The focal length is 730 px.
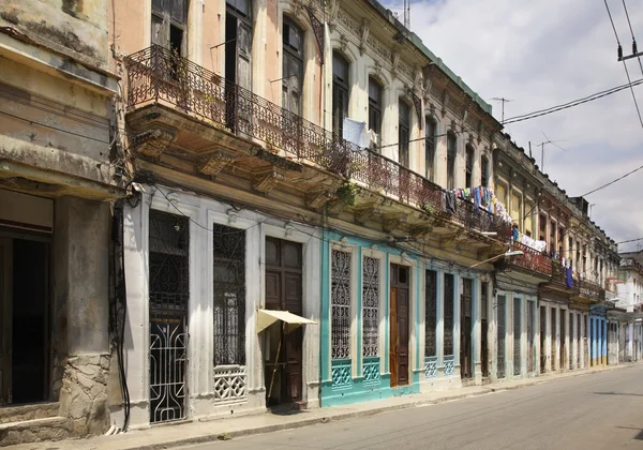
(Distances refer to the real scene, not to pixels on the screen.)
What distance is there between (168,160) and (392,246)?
8478 millimetres

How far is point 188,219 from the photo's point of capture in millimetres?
11898

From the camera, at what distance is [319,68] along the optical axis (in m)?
16.0

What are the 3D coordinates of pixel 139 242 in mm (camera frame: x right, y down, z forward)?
(-2676, 260, 10789)

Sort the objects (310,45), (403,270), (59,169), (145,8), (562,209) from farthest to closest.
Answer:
(562,209) > (403,270) > (310,45) > (145,8) > (59,169)

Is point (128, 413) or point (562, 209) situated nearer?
point (128, 413)

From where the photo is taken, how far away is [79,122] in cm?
986

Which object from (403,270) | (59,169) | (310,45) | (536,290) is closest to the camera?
(59,169)

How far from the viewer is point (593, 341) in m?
44.7

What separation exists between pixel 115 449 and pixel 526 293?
80.1 ft

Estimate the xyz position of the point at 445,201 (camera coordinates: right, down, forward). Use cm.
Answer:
(356, -66, 2109)

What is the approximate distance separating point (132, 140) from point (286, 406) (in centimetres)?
618

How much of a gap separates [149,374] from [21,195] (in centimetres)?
312

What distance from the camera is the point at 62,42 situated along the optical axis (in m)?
9.56

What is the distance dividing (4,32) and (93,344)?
4.13 meters

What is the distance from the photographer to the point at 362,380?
1689 cm

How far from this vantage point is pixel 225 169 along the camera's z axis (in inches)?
499

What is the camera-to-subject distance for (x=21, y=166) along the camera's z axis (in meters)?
8.70

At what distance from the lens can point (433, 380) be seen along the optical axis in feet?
68.2

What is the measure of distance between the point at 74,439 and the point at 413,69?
570 inches

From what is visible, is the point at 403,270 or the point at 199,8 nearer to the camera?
the point at 199,8

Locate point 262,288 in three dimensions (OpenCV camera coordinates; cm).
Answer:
(-110, 117, 1349)
